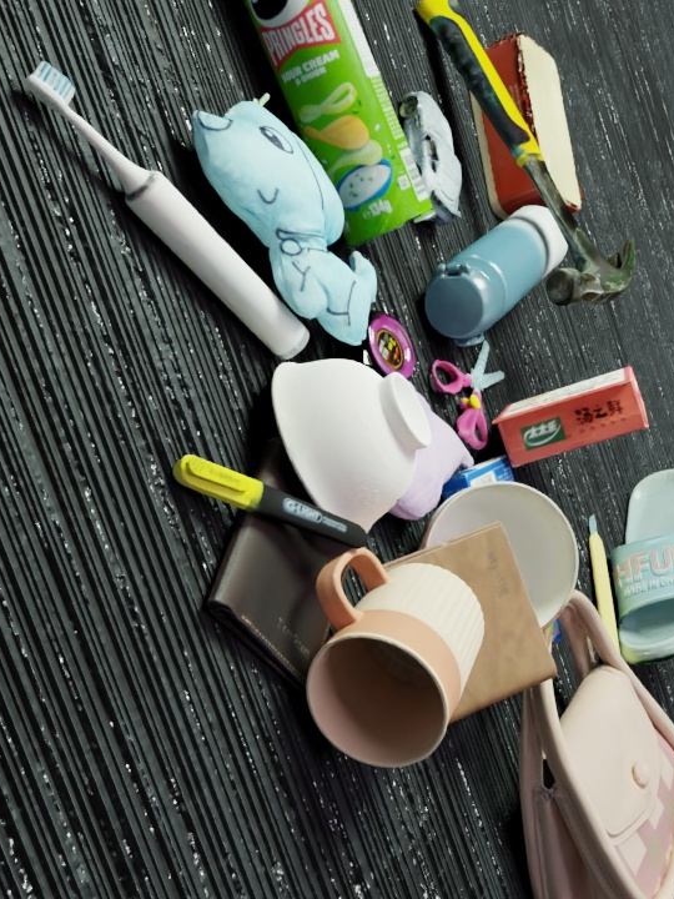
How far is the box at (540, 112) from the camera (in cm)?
110.1
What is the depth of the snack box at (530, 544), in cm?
89.1
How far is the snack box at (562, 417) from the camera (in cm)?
92.9
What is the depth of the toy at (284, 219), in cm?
72.4
